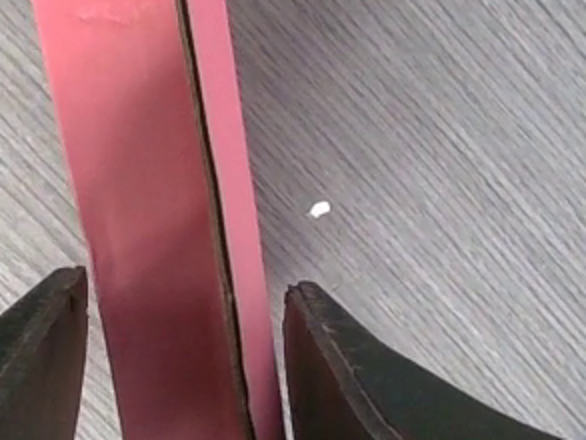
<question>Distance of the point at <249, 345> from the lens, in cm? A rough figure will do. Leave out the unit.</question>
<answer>12</answer>
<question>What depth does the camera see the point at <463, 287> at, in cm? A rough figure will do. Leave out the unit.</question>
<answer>21</answer>
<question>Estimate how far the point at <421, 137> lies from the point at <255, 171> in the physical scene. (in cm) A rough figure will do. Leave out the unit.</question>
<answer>4</answer>
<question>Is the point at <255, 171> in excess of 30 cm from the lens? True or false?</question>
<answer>False</answer>
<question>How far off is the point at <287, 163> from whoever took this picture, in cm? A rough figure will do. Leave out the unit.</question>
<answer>19</answer>
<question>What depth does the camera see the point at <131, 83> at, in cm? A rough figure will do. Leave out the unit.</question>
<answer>10</answer>
